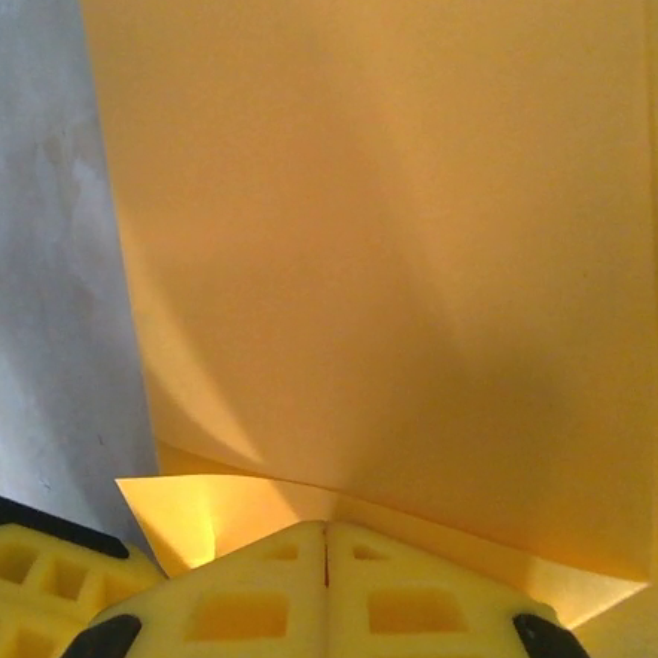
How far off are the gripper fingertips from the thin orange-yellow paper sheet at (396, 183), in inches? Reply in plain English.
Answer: Measured at the fingertips, my distance to the thin orange-yellow paper sheet at (396, 183) is 2.3 inches.
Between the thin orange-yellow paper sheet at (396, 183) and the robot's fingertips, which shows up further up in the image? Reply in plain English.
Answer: The thin orange-yellow paper sheet at (396, 183) is further up in the image.
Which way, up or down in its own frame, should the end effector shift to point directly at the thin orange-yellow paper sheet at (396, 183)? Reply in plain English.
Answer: In gripper coordinates, the vertical direction toward the thin orange-yellow paper sheet at (396, 183) is up.
